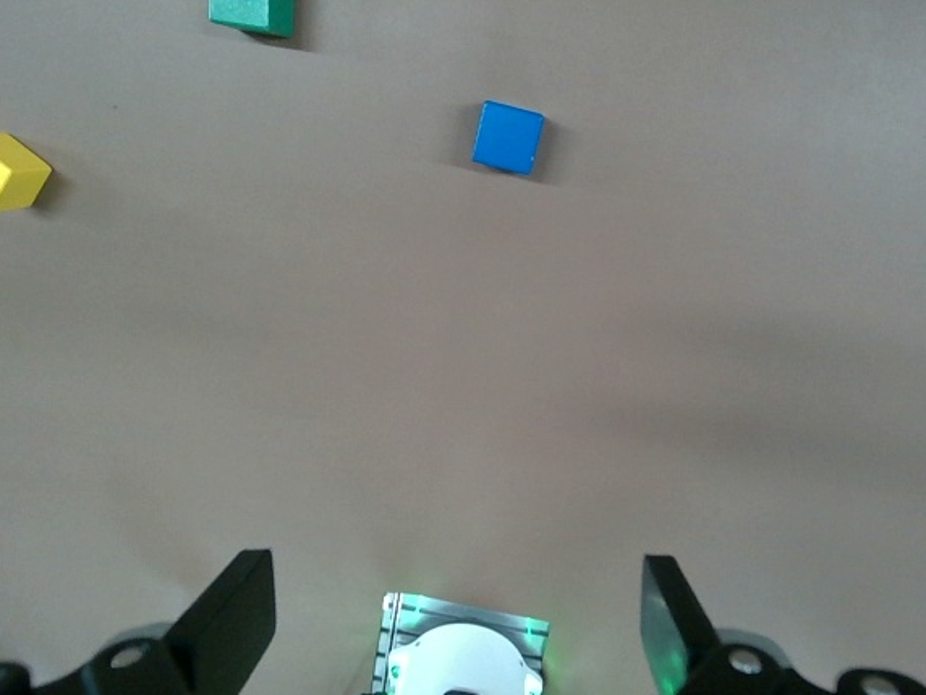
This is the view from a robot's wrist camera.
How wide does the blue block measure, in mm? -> Probably around 51 millimetres.
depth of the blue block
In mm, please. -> It's about 510 millimetres away.
